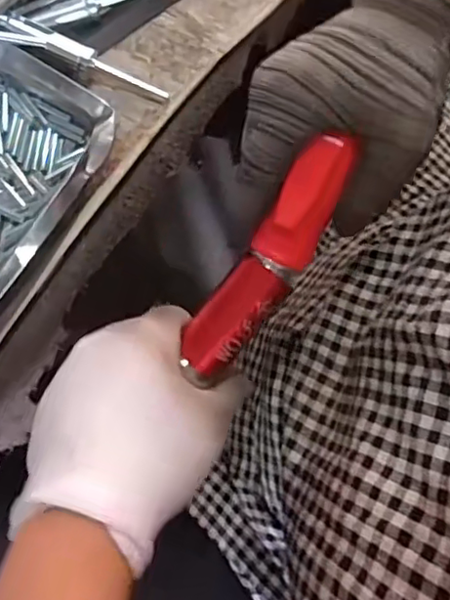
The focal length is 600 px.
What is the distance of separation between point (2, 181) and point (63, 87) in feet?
0.238

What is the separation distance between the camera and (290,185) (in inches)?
10.50

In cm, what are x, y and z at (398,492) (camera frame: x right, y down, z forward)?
(6.2, 6.7, 24.1)

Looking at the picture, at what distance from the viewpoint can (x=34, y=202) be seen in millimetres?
363

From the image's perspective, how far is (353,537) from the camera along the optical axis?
0.246m

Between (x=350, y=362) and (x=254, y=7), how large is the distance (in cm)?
25.2

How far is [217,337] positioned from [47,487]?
99 millimetres

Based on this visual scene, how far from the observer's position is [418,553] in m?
0.222

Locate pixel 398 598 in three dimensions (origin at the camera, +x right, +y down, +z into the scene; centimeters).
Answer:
(5.5, 9.3, 21.9)

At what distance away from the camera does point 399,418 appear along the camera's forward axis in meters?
0.257

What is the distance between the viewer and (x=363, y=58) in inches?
9.61

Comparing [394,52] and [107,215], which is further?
[107,215]

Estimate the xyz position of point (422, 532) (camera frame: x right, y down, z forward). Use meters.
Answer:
(0.065, 0.075, 0.225)

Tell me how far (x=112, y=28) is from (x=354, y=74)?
224 mm

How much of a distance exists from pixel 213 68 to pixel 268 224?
0.165 meters

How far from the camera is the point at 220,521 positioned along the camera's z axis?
0.458 metres

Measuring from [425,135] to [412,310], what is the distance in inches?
2.94

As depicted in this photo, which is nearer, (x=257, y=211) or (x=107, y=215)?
(x=257, y=211)

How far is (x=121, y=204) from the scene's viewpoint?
0.371 metres

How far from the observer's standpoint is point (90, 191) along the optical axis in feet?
1.200

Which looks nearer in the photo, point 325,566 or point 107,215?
point 325,566
